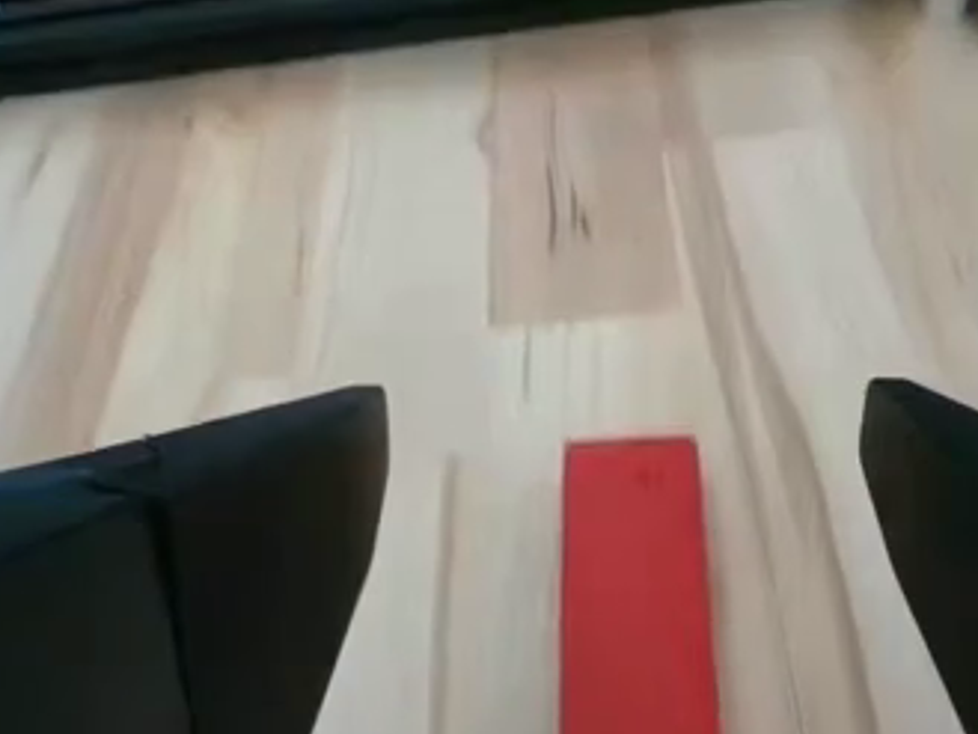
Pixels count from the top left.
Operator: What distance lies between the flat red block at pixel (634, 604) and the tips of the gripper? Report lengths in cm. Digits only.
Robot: 6.1
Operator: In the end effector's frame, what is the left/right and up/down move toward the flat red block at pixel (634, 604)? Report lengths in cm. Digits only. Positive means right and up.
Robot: 0.7, -5.1
